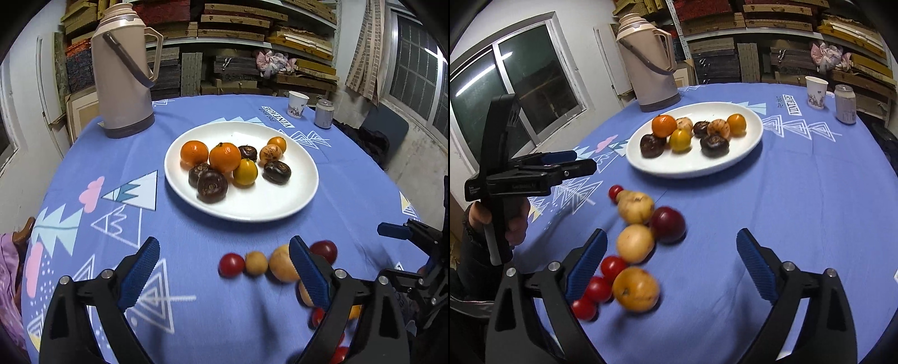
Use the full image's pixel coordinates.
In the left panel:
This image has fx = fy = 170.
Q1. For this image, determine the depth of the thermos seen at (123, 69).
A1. 0.271 m.

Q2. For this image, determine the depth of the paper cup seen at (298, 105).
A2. 0.488 m.

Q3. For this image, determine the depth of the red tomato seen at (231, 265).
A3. 0.167 m.

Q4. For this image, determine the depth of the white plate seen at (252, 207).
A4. 0.241 m.

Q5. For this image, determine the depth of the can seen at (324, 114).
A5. 0.452 m.

